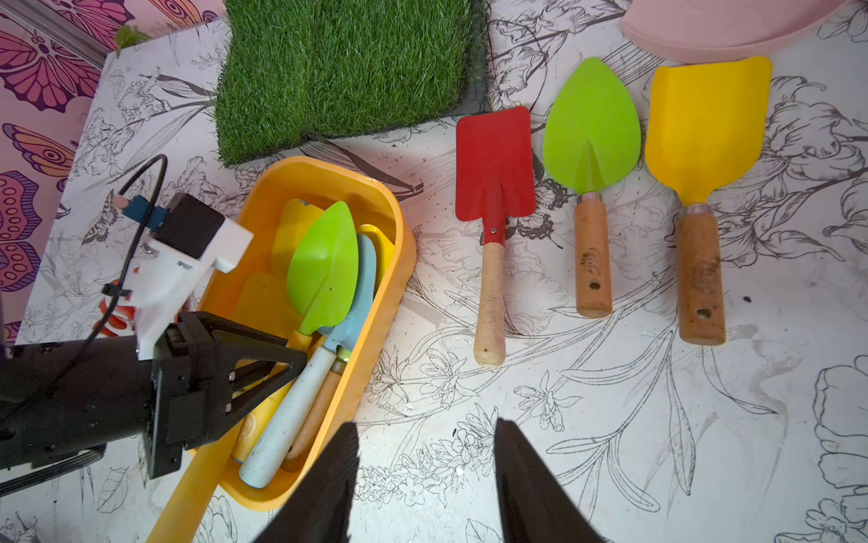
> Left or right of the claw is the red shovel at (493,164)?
right
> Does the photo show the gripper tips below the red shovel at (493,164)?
yes
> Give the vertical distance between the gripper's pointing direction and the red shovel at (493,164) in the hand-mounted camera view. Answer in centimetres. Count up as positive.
+4.3
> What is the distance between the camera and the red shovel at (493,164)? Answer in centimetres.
26.6
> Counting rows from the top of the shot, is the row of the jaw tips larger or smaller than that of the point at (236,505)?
smaller
